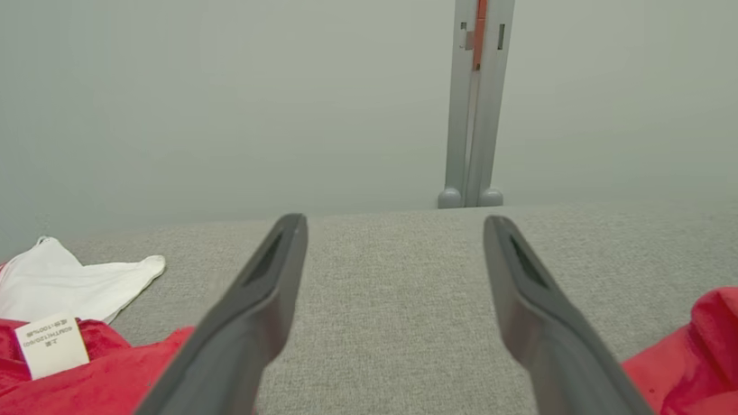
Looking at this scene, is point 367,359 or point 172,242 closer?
point 367,359

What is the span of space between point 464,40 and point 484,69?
5.2cm

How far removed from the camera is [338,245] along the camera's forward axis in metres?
0.365

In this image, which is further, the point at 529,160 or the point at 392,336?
the point at 529,160

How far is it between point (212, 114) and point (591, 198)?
0.630 metres

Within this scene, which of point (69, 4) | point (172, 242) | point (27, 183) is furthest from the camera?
point (27, 183)

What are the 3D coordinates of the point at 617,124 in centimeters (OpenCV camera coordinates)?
(39.4, -13.1, 67.9)

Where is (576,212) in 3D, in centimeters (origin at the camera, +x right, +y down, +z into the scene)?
(20.0, 0.4, 41.5)

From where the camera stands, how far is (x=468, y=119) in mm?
674

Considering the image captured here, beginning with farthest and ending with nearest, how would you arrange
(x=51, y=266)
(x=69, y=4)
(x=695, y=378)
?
(x=69, y=4), (x=51, y=266), (x=695, y=378)

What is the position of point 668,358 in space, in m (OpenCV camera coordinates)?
(0.145, 0.073, 0.206)

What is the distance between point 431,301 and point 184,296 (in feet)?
0.567

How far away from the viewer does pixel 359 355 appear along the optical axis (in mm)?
256

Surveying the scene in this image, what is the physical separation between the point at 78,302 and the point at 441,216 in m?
0.293

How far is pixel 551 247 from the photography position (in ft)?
1.151

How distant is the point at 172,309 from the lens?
0.988ft

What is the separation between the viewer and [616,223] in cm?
38.8

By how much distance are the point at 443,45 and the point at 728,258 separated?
1.424 ft

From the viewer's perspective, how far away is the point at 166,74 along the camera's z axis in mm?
622

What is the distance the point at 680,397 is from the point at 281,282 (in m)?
0.212

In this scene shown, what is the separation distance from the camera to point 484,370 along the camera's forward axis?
24.3 centimetres

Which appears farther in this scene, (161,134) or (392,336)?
(161,134)

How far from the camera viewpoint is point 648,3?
1.942 ft
